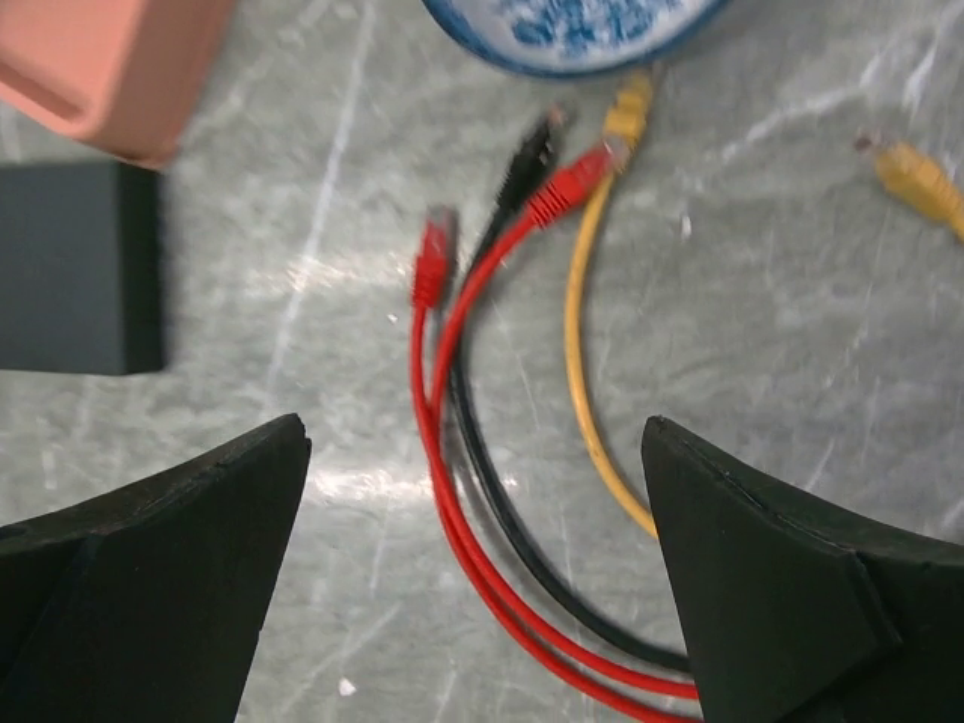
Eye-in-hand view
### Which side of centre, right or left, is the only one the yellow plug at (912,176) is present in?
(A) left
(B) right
B

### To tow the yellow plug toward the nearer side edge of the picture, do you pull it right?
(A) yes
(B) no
A

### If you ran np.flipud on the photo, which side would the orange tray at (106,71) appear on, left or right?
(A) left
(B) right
A

